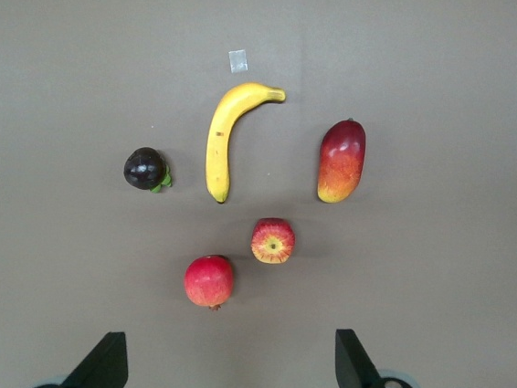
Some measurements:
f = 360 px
Operator: How much left-right adjustment before the fingers are lined up with the apple at x=274, y=237?
Robot: My estimate is 3.7 cm to the right.
Operator: By how much should the gripper move forward to bring its tips level with the banana at x=247, y=95?
Robot: 35.2 cm along the approach axis.
Operator: How far away does the apple at x=274, y=237 sit from the point where this was shot?
Robot: Roughly 51.5 cm.
Operator: up or down, tool frame, gripper line to the banana at x=247, y=95, how far
Robot: Moving 18.6 cm up aligns it.
